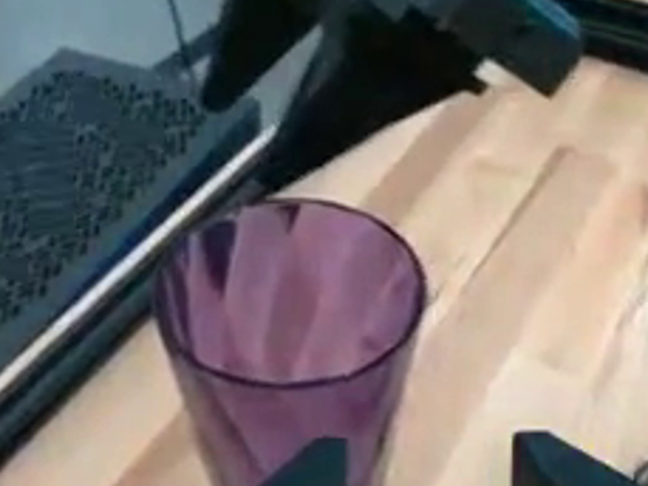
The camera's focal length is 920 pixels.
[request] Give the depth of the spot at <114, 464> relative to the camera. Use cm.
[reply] 43.5
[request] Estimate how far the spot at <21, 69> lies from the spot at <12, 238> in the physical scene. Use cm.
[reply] 146.9
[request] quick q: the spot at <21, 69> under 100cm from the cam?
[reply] no
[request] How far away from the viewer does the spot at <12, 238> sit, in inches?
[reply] 31.0
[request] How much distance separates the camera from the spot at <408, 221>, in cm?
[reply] 57.4
